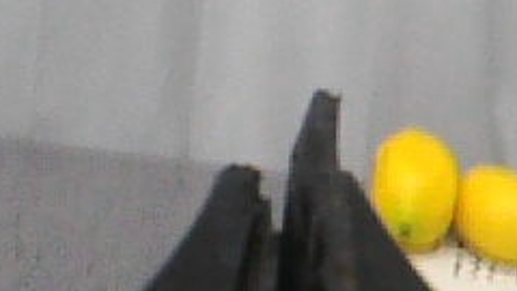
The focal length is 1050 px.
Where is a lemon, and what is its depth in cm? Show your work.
Position in the image: (507, 218)
Endpoints: (503, 262), (516, 170)
Span in pixels = √((516 - 503)² + (262 - 170)²) = 93 px
Actual span ≈ 6.0 cm
Depth = focal length × actual span / span in pixels = 1050 × 6.0 / 93 = 67.7 cm
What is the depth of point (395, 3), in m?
0.81
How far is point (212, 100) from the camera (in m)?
0.82
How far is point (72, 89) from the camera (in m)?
0.81
